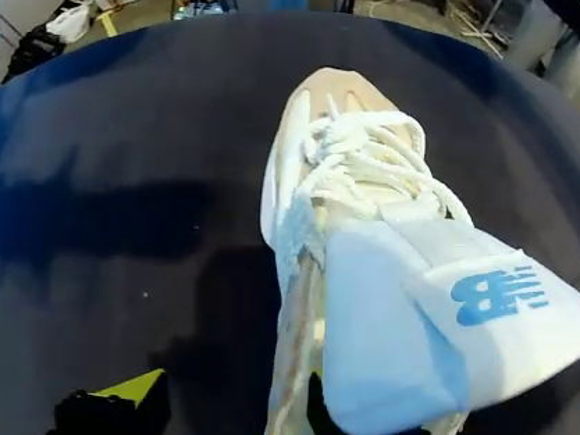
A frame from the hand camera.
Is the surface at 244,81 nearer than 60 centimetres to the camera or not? yes
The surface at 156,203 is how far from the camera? The surface at 156,203 appears at a camera distance of 20.3 centimetres.
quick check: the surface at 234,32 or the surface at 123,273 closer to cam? Measured from the camera, the closer of the surface at 234,32 and the surface at 123,273 is the surface at 123,273.
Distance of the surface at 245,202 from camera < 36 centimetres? yes
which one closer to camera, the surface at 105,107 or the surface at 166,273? Measured from the camera, the closer of the surface at 105,107 and the surface at 166,273 is the surface at 166,273.
